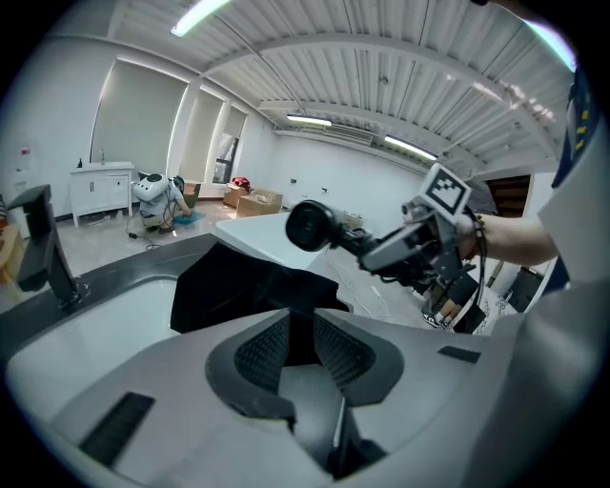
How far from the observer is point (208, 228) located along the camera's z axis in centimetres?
209.8

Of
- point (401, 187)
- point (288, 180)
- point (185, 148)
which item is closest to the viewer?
point (185, 148)

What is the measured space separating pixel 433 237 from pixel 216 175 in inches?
184.78

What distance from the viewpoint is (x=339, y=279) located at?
196.6 cm

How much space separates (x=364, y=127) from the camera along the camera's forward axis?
9.537ft

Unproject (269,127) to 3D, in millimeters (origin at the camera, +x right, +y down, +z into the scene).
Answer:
(-1093, -3733, 3951)

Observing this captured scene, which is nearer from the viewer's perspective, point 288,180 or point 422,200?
point 422,200

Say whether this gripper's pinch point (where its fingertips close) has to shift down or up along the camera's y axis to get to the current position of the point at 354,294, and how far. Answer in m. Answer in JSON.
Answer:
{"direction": "down", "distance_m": 0.636}

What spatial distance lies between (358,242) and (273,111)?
4891mm

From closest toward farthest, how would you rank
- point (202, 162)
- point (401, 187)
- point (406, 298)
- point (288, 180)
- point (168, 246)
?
point (168, 246), point (406, 298), point (202, 162), point (401, 187), point (288, 180)

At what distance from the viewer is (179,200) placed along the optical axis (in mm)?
1538

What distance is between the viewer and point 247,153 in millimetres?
3800

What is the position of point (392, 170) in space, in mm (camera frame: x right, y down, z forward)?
(2585, -2031, 3510)

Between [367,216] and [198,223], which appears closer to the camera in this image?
[198,223]

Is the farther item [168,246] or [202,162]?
[202,162]

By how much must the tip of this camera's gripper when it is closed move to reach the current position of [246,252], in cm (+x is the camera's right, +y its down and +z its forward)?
(-35.7, 1.9, 74.7)

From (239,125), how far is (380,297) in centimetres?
512.8

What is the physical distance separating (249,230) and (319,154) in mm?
4178

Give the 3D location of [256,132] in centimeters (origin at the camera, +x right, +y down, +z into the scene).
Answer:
(-139.6, -332.6, 367.9)

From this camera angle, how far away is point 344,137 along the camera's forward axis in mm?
3400

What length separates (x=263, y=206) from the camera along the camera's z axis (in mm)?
2636

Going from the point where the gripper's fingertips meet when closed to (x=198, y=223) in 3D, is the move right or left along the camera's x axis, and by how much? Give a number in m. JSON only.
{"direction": "left", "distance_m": 1.768}

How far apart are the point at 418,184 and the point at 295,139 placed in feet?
13.446

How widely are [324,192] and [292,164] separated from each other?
1.482 meters

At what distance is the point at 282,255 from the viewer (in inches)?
33.21

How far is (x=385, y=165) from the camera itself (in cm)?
354.4

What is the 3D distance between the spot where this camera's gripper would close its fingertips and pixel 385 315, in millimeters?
1857
